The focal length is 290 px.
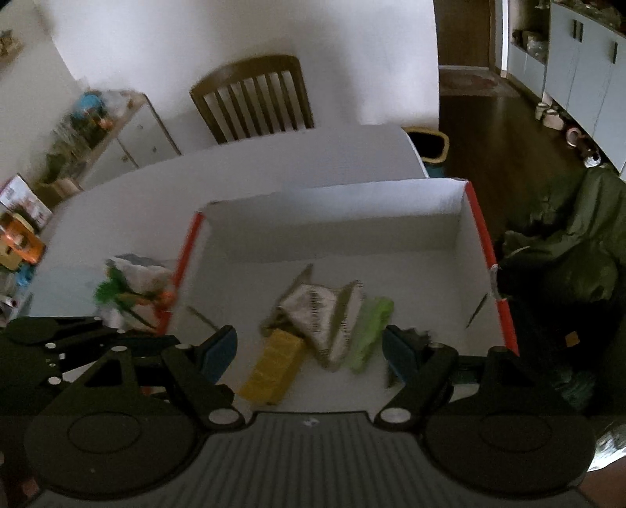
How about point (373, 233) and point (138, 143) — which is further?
point (138, 143)

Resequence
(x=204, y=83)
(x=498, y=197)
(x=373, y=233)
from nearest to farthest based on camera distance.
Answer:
(x=373, y=233), (x=204, y=83), (x=498, y=197)

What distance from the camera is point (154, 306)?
0.339 m

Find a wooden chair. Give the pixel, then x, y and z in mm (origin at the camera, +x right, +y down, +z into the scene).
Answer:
(254, 102), at (-221, -631, 1039)

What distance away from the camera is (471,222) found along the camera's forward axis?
0.229 m

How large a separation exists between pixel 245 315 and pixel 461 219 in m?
0.256

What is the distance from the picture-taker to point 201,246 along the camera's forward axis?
0.938 ft

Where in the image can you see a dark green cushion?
(567,234)

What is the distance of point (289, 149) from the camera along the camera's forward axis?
49.1 cm

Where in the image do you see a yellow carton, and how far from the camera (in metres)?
[273,365], 0.260 metres

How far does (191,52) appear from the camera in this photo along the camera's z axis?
2.905ft

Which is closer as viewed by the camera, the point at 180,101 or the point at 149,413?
the point at 149,413

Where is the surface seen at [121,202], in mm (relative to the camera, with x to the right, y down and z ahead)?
(-437, -132, 568)

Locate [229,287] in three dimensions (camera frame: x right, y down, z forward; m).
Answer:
(-0.095, 0.034, 0.335)

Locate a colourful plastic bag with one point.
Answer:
[129, 293]

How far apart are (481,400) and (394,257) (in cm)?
27.2

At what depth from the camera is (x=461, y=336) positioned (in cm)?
25.5

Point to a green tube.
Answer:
(367, 332)

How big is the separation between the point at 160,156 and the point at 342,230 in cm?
123.3

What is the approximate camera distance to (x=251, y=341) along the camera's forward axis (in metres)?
0.307

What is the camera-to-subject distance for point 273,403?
0.255 m

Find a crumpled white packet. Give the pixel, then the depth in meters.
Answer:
(324, 317), 0.275 meters

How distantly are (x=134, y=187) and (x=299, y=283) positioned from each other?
0.532m
